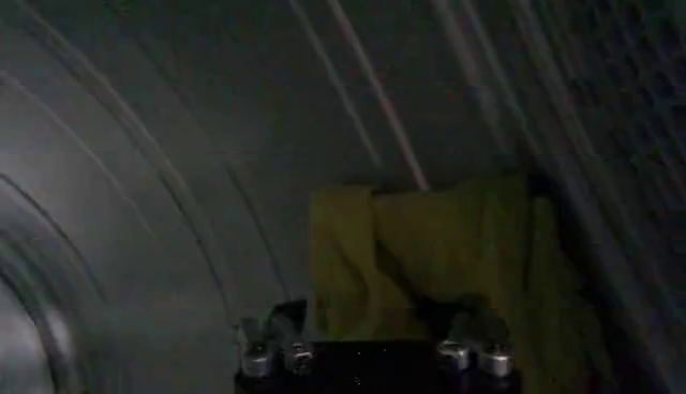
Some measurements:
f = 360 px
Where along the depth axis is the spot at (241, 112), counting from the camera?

15.9 centimetres.

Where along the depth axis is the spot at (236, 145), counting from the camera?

16.5 centimetres.

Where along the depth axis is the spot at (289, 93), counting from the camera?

15.1 centimetres.

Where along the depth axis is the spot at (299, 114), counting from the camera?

15.3 centimetres.

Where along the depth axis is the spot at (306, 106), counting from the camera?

15.1 centimetres.

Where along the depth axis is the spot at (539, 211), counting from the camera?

13.3 centimetres.

